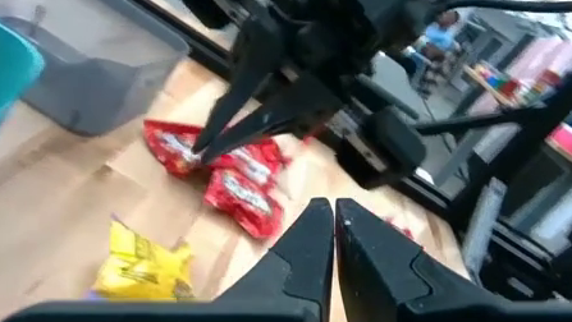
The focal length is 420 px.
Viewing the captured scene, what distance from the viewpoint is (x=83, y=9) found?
0.472 m

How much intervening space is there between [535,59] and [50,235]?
3374mm

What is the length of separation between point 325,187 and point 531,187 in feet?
7.374

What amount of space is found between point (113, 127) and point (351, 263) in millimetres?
350

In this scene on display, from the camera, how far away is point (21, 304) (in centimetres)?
23.0

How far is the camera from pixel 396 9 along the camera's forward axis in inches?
7.82

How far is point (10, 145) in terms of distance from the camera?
310 millimetres

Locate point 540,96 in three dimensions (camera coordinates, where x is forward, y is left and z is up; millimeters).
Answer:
(595, -376, 95)

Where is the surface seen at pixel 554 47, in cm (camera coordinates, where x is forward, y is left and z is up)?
(292.4, -196.6, 82.8)

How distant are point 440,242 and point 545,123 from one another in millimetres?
234

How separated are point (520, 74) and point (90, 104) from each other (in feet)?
10.152

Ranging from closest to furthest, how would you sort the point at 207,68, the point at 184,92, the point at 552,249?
the point at 184,92, the point at 207,68, the point at 552,249

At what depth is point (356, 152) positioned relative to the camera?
0.918 feet

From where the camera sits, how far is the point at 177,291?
26.7 centimetres

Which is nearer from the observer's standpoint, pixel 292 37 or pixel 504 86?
pixel 292 37

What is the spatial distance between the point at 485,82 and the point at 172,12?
2.747m

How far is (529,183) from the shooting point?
2341 mm

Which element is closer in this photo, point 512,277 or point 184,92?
point 184,92

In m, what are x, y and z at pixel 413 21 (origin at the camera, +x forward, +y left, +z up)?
(0.201, -0.063, 0.069)

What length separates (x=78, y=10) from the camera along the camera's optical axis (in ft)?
1.539

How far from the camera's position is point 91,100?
34.3 centimetres

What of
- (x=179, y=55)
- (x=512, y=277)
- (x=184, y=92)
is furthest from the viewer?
(x=512, y=277)

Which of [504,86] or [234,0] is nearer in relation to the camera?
[234,0]
